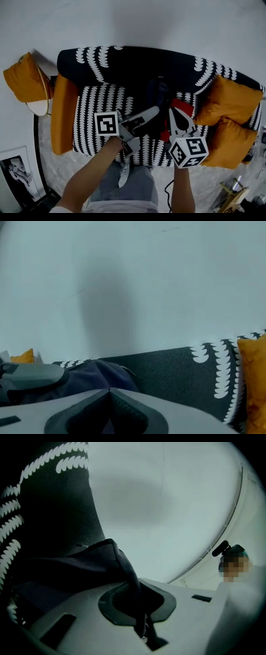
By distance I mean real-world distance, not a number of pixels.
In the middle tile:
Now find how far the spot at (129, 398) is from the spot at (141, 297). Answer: around 0.304 metres
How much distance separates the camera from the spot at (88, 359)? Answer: around 0.418 metres
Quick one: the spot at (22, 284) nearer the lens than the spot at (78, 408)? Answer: no
